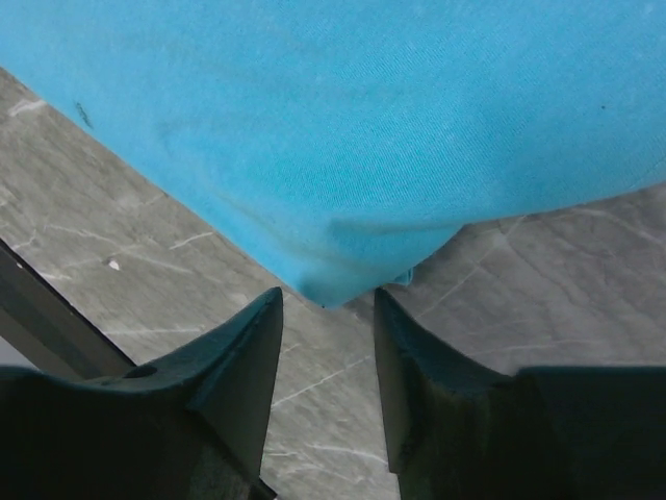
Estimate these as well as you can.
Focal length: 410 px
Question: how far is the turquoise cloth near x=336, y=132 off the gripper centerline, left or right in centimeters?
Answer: 0.4cm to the right.

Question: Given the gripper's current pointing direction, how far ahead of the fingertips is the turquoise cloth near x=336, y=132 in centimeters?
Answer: 2.5cm.

